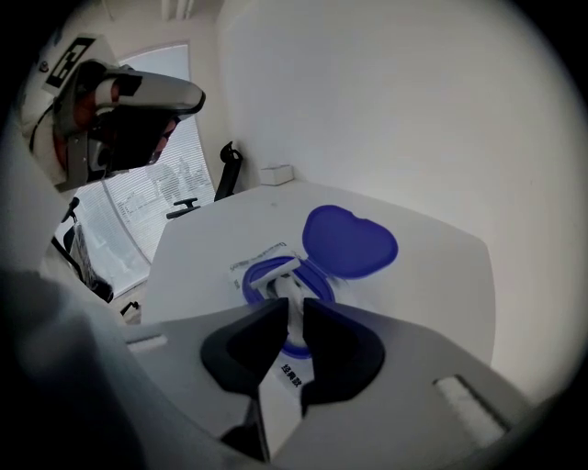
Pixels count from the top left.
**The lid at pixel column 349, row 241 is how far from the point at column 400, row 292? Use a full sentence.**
From the point at column 400, row 292 to the lid at pixel column 349, row 241 it is 10.0 cm.

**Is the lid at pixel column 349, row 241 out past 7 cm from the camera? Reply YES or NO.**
YES

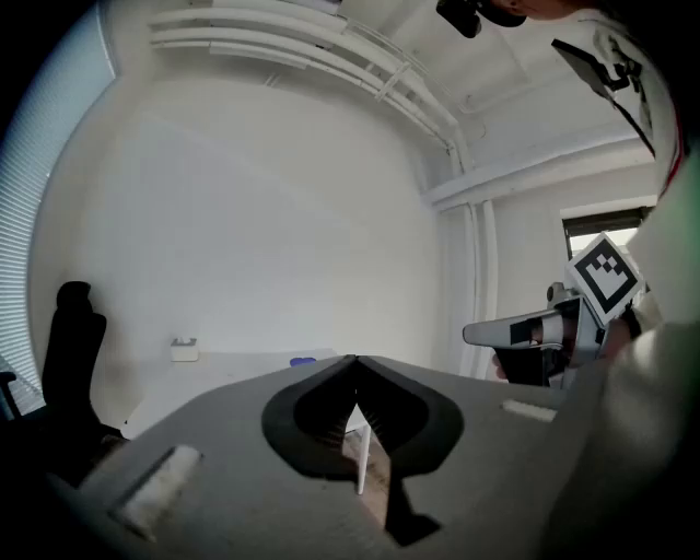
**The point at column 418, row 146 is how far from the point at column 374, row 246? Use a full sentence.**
From the point at column 374, row 246 to the point at column 418, row 146 it is 151.0 cm.

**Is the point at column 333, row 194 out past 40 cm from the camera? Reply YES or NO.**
YES

